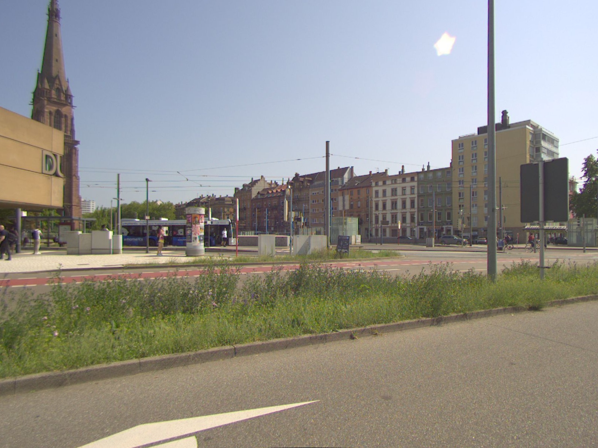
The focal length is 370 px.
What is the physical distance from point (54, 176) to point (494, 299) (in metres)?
25.7

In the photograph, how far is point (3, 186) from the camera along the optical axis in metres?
19.9

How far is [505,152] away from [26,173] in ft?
262

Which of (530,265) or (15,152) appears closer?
(530,265)

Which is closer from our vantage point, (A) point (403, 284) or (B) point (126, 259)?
(A) point (403, 284)

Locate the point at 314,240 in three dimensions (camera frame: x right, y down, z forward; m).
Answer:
(0.87, 0.90, 20.55)

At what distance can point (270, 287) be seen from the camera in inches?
283

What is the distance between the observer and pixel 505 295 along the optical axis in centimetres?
682

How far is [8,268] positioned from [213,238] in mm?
23750

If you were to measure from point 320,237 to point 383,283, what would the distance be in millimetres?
13672

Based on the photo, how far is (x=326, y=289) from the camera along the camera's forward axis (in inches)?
294

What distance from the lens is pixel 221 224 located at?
39.8 m

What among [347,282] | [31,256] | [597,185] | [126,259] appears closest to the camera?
[347,282]

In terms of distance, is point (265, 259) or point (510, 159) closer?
point (265, 259)

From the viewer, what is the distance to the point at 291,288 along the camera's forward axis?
6.80 meters

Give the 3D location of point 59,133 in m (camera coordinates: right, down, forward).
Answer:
(-15.32, -5.55, 24.18)

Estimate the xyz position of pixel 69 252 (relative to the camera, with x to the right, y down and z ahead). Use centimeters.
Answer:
(-1409, 173, 2313)

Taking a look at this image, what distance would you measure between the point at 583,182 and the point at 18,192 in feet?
284

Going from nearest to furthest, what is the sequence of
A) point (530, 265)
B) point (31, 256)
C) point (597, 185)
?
point (530, 265)
point (31, 256)
point (597, 185)

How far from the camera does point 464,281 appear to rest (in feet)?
22.8

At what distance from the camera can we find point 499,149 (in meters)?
75.7

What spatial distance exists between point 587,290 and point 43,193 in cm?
2634

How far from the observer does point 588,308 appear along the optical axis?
22.7 feet
